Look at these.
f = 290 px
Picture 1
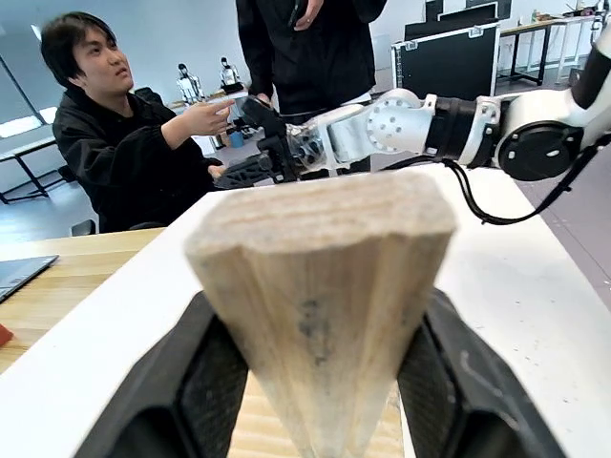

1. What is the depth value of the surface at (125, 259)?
~0.533 m
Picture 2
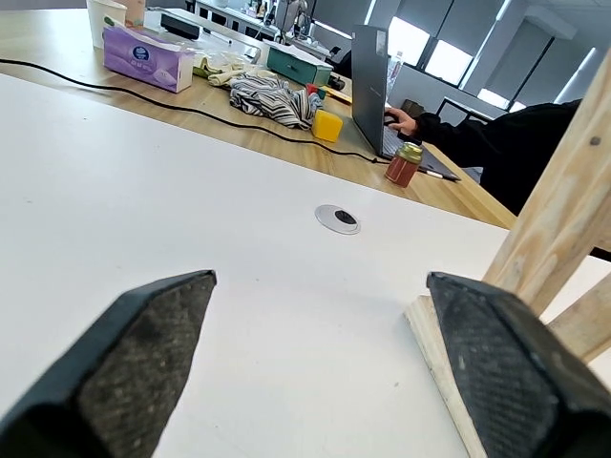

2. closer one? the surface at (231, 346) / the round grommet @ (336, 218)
the surface at (231, 346)
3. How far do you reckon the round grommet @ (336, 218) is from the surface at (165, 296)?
~0.283 m
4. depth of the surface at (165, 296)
~0.069 m
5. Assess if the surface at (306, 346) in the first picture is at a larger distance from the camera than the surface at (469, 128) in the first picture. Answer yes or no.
no
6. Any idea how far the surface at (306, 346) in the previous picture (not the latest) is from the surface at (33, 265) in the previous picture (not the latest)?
~0.769 m
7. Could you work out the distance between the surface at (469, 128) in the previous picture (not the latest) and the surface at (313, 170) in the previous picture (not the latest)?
~0.179 m
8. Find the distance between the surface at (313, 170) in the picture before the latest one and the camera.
~0.375 m
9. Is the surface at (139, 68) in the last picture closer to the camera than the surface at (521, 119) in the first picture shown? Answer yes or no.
no
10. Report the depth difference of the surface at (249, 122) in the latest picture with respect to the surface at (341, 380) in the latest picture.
~0.340 m
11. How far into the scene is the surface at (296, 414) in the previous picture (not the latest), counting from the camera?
~0.090 m
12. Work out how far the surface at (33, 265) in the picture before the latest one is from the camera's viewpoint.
~0.585 m
